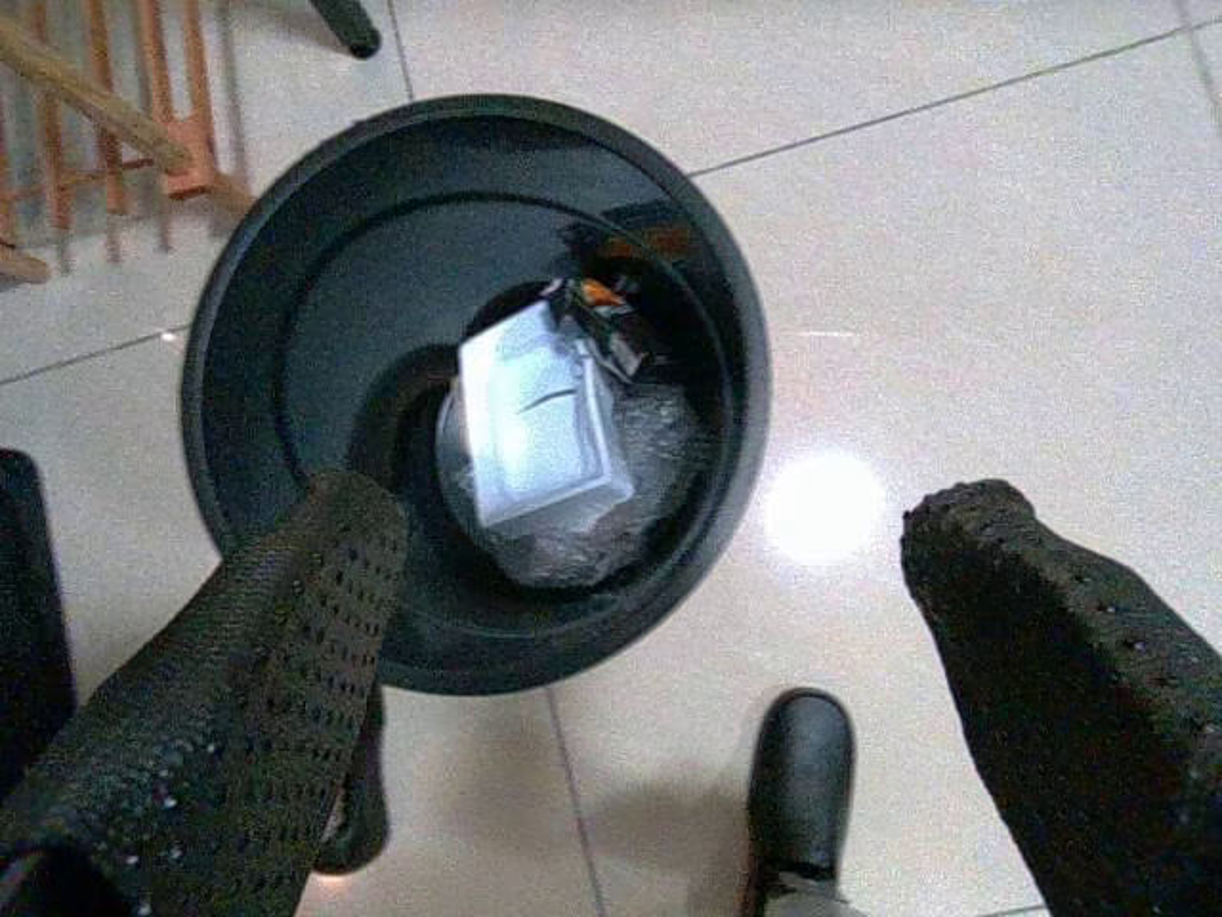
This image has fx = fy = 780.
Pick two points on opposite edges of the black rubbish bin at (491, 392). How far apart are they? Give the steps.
Physical size ≈ 24.4 cm
Edges: (257, 202), (707, 568)
Size in the image = sqrt((707 - 257)^2 + (568 - 202)^2) = 580 px
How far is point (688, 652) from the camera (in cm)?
53.6
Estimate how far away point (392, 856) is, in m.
0.562
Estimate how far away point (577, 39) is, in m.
0.579
